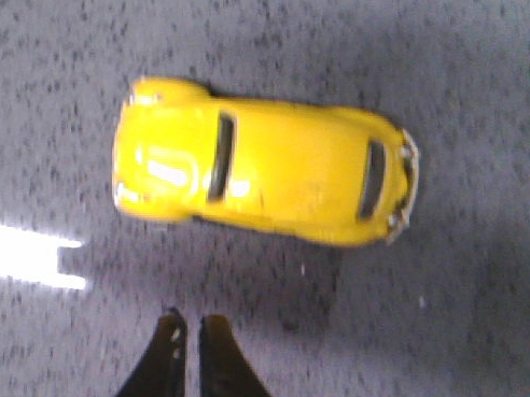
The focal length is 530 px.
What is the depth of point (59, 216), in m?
0.21
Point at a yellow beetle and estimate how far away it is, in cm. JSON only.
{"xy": [312, 173], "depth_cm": 16.7}
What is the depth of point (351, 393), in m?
0.21
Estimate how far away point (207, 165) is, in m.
0.17
